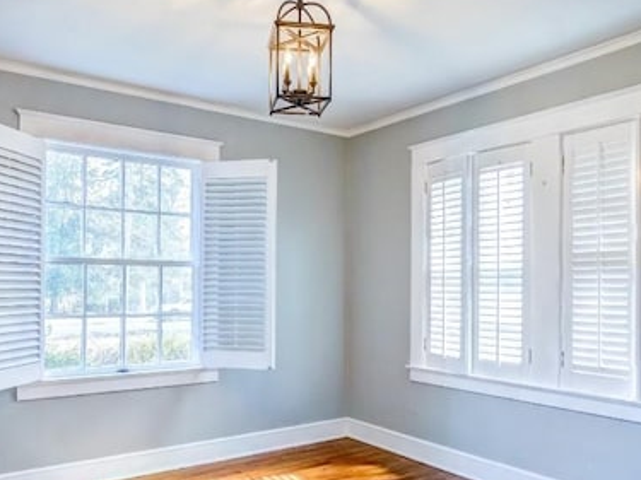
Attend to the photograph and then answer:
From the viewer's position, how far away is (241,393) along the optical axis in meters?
4.16

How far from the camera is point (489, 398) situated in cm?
365

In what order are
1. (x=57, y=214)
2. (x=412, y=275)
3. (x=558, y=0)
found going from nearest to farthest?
(x=558, y=0) → (x=57, y=214) → (x=412, y=275)

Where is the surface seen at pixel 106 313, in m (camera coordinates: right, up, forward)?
(-1.39, -0.48, 3.64)

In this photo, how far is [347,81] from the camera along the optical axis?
3.71 meters

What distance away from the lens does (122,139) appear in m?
3.74

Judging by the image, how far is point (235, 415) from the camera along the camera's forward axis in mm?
4115

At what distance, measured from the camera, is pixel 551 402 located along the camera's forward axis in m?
3.30

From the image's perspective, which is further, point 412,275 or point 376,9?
point 412,275

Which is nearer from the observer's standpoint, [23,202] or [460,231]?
[23,202]

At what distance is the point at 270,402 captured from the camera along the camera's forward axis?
4310 millimetres

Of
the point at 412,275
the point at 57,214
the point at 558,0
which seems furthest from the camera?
the point at 412,275

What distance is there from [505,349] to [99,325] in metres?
2.57

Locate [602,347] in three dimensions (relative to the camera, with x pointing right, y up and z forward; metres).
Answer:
(1.50, -0.58, 3.09)

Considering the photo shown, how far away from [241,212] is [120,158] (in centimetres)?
87

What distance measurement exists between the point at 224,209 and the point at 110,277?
0.90 meters

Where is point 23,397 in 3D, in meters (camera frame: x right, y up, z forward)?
(-1.76, -0.93, 3.26)

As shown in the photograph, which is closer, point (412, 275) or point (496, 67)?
point (496, 67)

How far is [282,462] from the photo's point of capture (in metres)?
3.99

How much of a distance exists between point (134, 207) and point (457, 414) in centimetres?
257

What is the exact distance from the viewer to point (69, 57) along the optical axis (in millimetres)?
3295

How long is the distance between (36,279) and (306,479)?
2.09 meters

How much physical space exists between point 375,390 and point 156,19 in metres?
3.06
